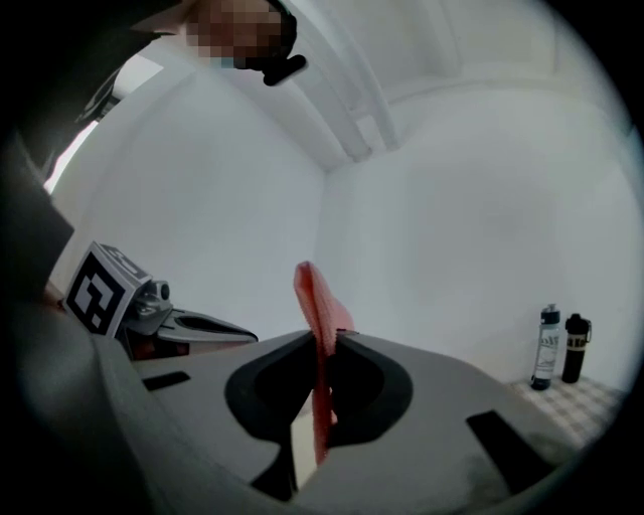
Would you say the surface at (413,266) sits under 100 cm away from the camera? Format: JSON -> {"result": true}
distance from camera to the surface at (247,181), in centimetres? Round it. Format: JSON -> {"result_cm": 57}
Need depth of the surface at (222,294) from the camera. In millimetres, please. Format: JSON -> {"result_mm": 483}
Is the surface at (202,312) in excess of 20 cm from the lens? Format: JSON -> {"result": true}
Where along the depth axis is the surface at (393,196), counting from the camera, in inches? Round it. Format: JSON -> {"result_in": 27}
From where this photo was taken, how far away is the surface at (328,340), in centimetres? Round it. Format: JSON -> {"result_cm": 9}
